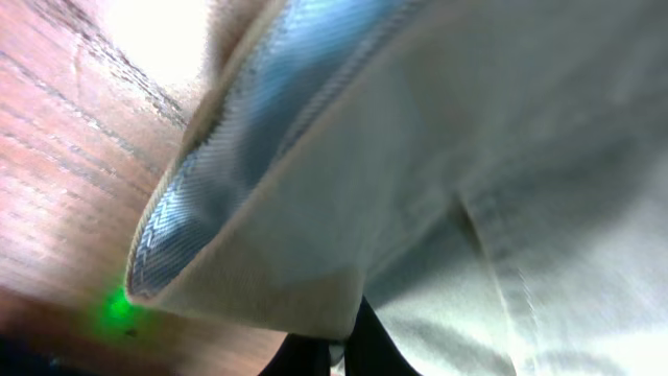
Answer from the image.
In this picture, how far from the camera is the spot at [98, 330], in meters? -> roughly 0.116 m
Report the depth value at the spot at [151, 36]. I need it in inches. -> roughly 2.2 in
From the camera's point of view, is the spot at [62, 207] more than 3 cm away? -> yes
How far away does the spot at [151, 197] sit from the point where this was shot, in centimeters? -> roughly 7.7 cm
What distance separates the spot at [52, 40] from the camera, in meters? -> roughly 0.055 m
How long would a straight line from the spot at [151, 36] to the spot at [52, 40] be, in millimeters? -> roughly 16 mm
